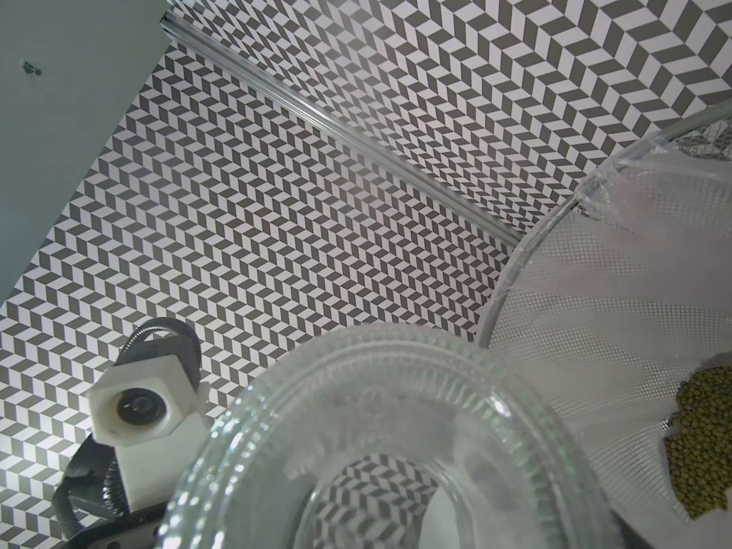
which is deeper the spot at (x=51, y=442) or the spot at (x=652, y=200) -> spot at (x=51, y=442)
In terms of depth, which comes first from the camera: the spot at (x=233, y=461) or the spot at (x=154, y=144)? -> spot at (x=233, y=461)
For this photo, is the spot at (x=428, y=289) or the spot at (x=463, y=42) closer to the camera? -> spot at (x=463, y=42)
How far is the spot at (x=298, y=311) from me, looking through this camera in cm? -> 67.3
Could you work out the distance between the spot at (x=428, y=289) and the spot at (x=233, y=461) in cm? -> 70.7
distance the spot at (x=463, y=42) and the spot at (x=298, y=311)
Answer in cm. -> 52.8
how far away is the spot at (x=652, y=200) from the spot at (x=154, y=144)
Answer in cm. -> 78.4
